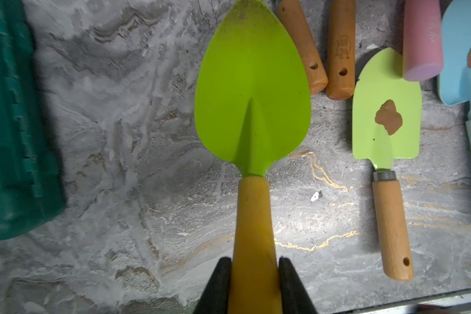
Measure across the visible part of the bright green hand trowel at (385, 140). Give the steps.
Real span ≈ 17.0 cm
Edges: (380, 244), (390, 48)
Span in pixels = √((390 − 380)² + (244 − 48)²) = 196 px
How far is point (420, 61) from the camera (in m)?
0.150
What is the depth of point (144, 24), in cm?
19.8
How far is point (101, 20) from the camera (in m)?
0.200
